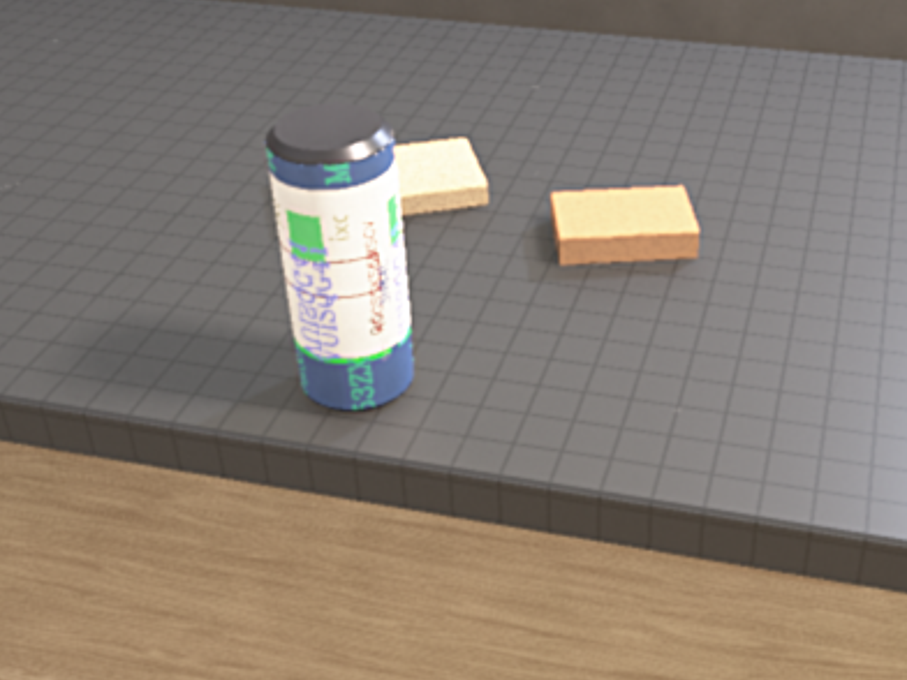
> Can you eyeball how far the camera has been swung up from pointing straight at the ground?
55 deg
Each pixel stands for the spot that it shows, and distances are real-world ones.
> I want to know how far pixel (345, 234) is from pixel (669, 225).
8.7 inches
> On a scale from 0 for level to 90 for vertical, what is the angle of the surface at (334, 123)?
0 deg
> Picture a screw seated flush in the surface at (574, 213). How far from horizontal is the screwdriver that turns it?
90 deg
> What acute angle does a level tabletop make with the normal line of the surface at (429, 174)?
90 deg
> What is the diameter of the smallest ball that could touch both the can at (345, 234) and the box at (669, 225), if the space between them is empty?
4.6 inches
